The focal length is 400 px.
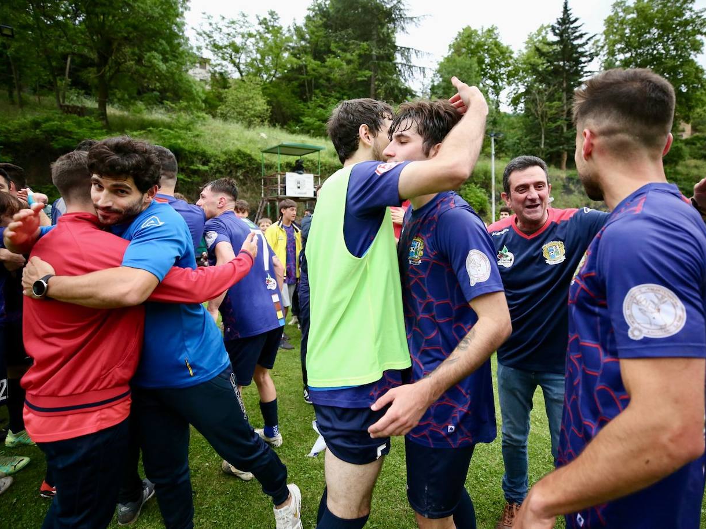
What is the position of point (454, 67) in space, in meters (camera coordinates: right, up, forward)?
(10.22, 19.84, 40.81)

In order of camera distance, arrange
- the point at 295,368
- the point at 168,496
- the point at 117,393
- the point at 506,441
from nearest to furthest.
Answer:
the point at 117,393
the point at 168,496
the point at 506,441
the point at 295,368

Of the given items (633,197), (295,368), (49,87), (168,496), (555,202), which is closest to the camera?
(633,197)

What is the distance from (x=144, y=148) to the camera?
203 centimetres

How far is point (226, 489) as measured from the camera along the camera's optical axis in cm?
326

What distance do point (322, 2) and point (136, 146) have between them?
151ft

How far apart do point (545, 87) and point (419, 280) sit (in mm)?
46154

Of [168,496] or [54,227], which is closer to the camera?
[54,227]

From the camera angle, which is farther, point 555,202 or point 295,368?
point 555,202

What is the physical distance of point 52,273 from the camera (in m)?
1.81

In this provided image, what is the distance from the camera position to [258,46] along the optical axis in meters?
39.7

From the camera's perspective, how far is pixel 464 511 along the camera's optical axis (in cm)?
204

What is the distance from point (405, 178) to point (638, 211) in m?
0.70

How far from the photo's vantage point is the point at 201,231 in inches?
135

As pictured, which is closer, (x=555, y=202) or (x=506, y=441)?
(x=506, y=441)

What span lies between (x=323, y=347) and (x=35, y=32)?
2365cm

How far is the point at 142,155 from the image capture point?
6.59 ft

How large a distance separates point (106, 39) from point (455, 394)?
24.4 m

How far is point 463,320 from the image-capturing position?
175 cm

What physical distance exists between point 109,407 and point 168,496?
31.4 inches

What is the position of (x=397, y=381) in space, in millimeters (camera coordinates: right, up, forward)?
(192, -502, 1735)

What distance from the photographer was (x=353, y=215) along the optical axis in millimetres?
1614

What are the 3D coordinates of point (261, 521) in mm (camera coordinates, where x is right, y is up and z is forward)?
(-661, -1853, 2900)
